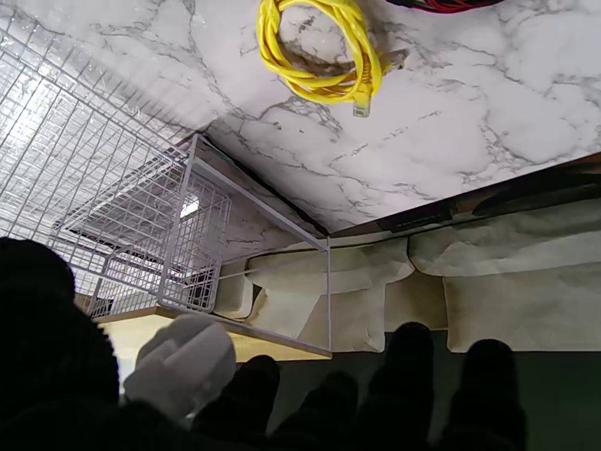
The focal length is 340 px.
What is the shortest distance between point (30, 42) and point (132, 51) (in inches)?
3.07

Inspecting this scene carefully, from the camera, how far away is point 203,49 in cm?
26.3

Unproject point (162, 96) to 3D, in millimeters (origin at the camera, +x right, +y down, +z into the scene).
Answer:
(-122, -113, 304)

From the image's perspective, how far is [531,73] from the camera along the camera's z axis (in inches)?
10.73

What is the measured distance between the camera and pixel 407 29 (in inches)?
9.70

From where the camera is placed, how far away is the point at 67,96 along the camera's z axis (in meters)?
0.303

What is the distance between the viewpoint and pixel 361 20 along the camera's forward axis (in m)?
0.222

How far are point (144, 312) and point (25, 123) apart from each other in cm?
23.8

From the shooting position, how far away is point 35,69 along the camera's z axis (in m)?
0.267

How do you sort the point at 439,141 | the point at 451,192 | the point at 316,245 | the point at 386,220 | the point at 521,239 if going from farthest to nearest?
the point at 386,220 > the point at 521,239 > the point at 316,245 > the point at 451,192 > the point at 439,141

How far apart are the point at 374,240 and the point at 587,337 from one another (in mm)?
436

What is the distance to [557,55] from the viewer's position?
0.259m

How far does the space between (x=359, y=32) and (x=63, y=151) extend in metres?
0.338

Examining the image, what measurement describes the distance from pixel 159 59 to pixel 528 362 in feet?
2.089

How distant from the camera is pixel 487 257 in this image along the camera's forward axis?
0.654m

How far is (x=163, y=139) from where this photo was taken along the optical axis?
13.94 inches

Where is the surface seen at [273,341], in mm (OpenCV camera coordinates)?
(-28, 123, 356)

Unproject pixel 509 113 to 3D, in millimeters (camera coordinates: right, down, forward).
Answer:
(183, -98, 308)

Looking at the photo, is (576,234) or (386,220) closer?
(576,234)

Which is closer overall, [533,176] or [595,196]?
[595,196]

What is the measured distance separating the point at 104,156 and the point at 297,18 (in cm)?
26.5

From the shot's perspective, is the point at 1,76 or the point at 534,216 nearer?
the point at 1,76

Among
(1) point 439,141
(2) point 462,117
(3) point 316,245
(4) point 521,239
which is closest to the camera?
(2) point 462,117
